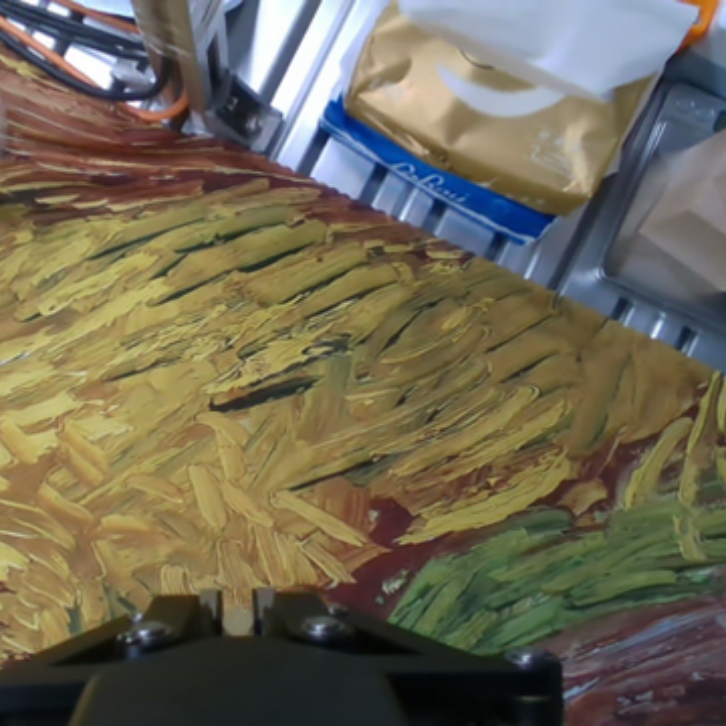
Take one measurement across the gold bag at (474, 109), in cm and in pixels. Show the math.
Real size ≈ 13.2 cm
Endpoints: (355, 75), (616, 151)
Size in pixels = sqrt((616 - 355)^2 + (151 - 75)^2) = 272 px
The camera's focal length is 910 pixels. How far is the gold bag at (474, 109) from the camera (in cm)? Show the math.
Distance = focal length * real size / size in pixels = 910 * 13.2 / 272 = 44.2 cm
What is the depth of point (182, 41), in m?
0.399
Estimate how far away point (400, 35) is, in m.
0.450
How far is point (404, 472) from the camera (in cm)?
51.6
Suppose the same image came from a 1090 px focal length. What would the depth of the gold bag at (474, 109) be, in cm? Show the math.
Distance = focal length * real size / size in pixels = 1090 * 13.2 / 272 = 52.9 cm
